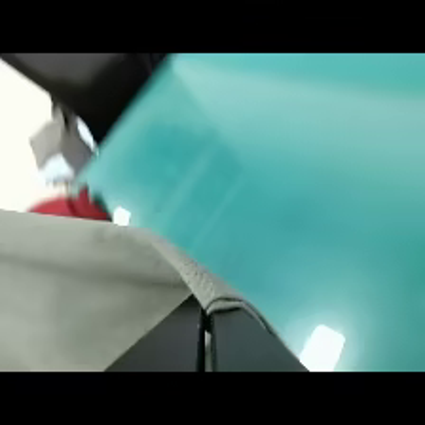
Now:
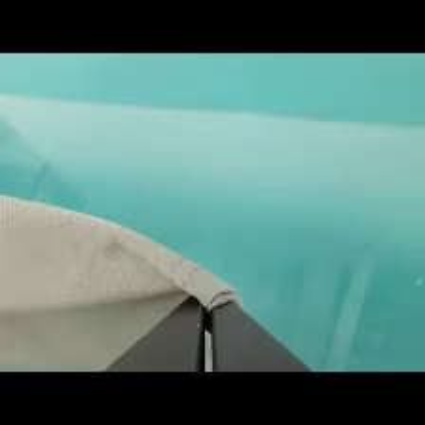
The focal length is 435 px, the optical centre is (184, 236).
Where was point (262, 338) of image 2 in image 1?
on the gripper
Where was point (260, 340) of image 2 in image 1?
on the gripper
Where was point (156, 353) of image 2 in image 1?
on the gripper
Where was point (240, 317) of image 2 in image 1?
on the gripper
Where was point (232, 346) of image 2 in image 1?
on the gripper
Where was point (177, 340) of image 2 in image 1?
on the gripper
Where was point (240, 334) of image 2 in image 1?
on the gripper
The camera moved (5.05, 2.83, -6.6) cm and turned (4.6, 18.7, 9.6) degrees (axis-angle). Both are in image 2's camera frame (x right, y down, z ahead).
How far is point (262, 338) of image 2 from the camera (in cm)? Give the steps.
In image 1: it moves with the camera, so can't triangulate
Estimated depth ~ 12.0 cm
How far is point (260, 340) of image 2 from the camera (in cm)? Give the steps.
In image 1: it moves with the camera, so can't triangulate
Estimated depth ~ 11.9 cm
